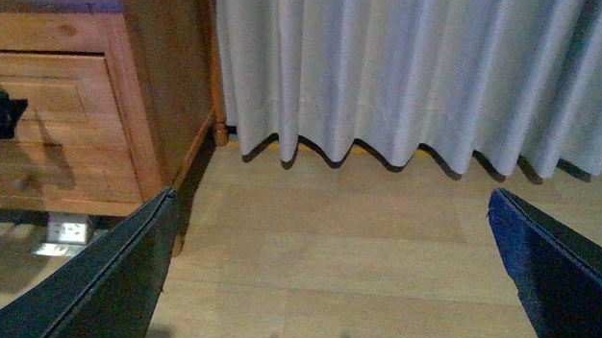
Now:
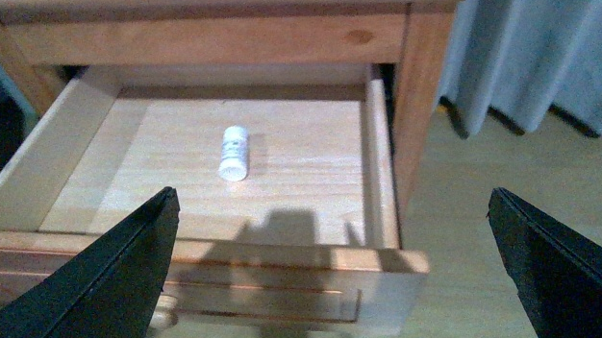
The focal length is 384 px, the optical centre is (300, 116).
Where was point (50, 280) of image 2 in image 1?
on the gripper
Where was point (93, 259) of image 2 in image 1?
on the gripper
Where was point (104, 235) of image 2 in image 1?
on the gripper
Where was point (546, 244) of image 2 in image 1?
on the gripper
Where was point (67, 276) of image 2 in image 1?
on the gripper
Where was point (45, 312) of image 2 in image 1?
on the gripper
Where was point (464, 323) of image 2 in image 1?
out of view
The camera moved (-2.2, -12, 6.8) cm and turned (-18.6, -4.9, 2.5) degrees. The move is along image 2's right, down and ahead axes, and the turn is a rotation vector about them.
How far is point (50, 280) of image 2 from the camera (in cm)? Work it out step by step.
Match in image 1: it moves with the camera, so can't triangulate
Depth by eye: about 6.8 cm
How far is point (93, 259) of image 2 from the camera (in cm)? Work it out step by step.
Match in image 1: it moves with the camera, so can't triangulate
Depth by eye: about 7.3 cm
